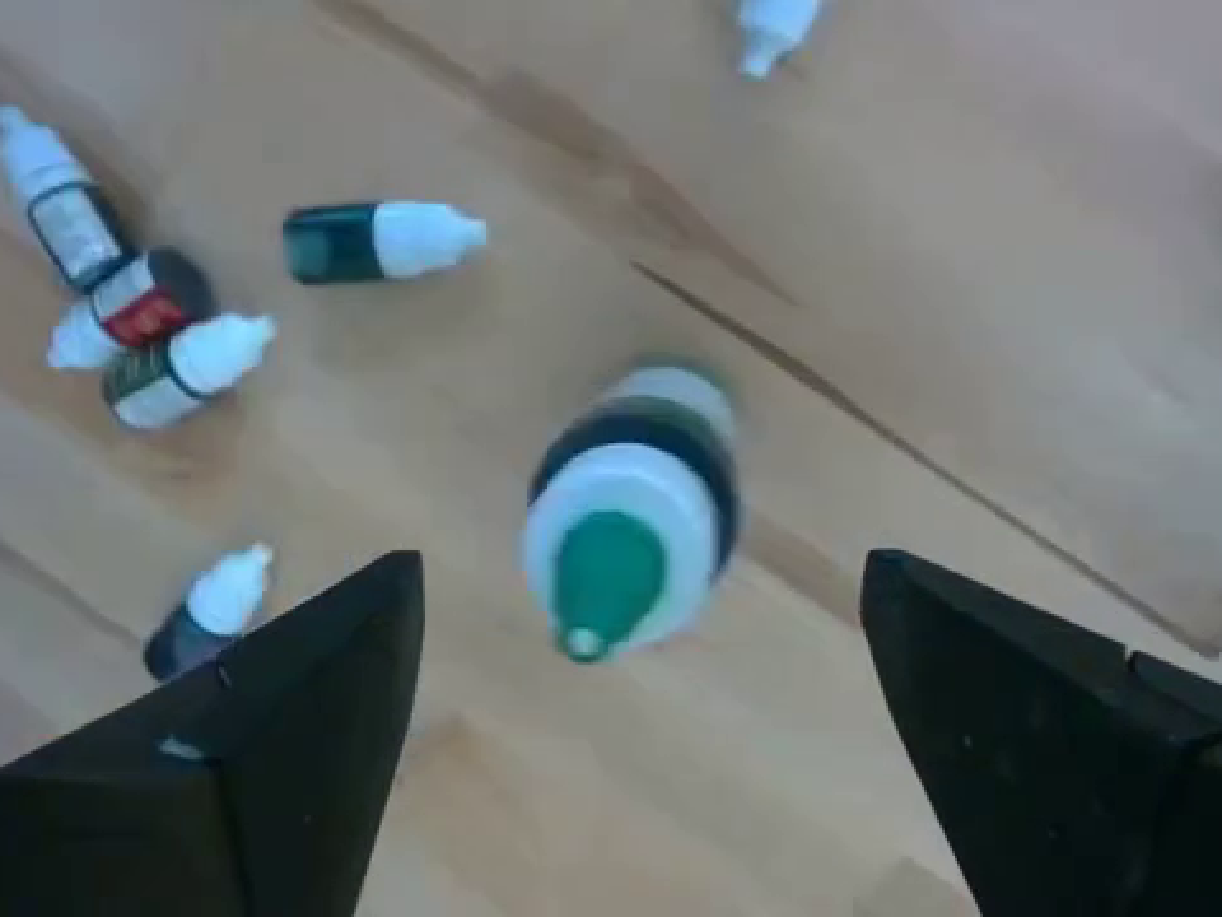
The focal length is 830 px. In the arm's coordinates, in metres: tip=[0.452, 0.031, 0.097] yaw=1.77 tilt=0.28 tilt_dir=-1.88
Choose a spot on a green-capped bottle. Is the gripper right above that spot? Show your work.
Green-capped bottle: at (635, 500)
Spot straight below the gripper: (664, 594)
Gap right in the image ~ -0.005 m
Gap up in the image ~ 0.011 m
Image right, in the arm's axes = (cos(yaw), sin(yaw)) = (cos(1.77), sin(1.77)) = (-0.198, 0.980)
Image up, in the arm's axes = (-sin(yaw), cos(yaw)) = (-0.980, -0.198)
Move = gap right * image right + gap up * image up = -0.005 * (-0.198, 0.980) + 0.011 * (-0.980, -0.198) = (-0.010, -0.007) m
Target = tip + move = (0.452, 0.031) + (-0.010, -0.007) = (0.442, 0.024) m
Length of the move = sqrt((-0.010)**2 + (-0.007)**2) = 0.012 m
Lined up (within 0.02 m)? 0.012 < 0.02, so yes
